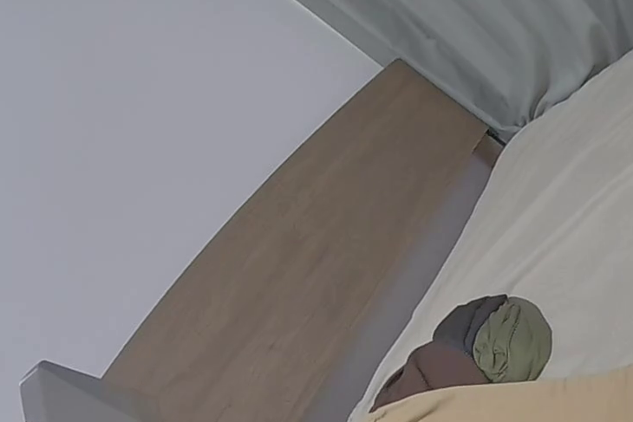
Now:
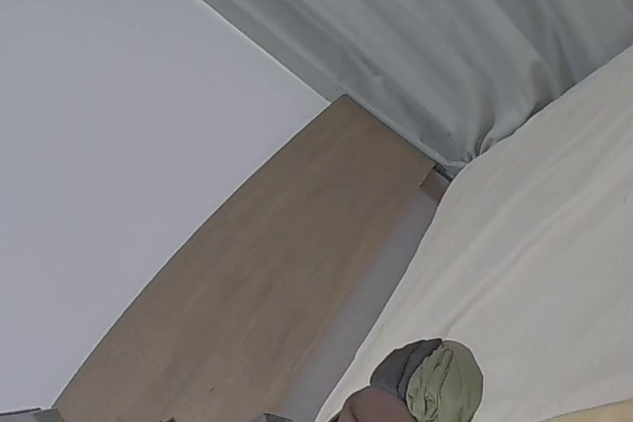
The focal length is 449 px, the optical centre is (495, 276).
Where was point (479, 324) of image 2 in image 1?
[546, 280]
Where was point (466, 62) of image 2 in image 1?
[522, 26]
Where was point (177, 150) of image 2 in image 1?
[233, 114]
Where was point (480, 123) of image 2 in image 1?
[535, 87]
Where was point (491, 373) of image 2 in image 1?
[560, 327]
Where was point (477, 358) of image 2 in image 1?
[545, 313]
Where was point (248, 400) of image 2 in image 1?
[306, 357]
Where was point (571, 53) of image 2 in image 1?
[628, 16]
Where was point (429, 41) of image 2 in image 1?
[484, 4]
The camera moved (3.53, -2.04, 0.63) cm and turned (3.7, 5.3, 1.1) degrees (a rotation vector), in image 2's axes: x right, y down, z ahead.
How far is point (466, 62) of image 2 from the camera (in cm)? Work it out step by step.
In image 1: (522, 26)
Lens distortion: too large to triangulate
Depth ≈ 123.3 cm
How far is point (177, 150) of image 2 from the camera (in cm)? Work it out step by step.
In image 1: (233, 114)
Lens distortion: too large to triangulate
Depth ≈ 103.4 cm
